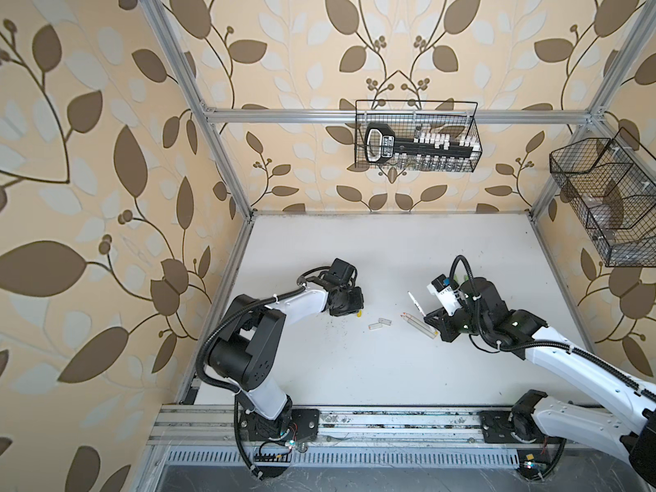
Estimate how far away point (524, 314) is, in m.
0.59
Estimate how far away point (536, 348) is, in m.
0.53
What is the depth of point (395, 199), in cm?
123.0
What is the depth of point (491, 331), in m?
0.60
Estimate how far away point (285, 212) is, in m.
1.29
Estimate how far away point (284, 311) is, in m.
0.52
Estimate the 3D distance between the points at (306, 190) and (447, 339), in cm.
79.6
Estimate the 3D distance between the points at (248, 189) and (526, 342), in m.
1.09
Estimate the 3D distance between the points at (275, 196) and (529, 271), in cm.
99.9
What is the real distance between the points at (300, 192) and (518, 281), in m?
0.87
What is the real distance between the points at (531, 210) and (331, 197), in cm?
83.1
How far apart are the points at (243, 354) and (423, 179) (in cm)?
89.0
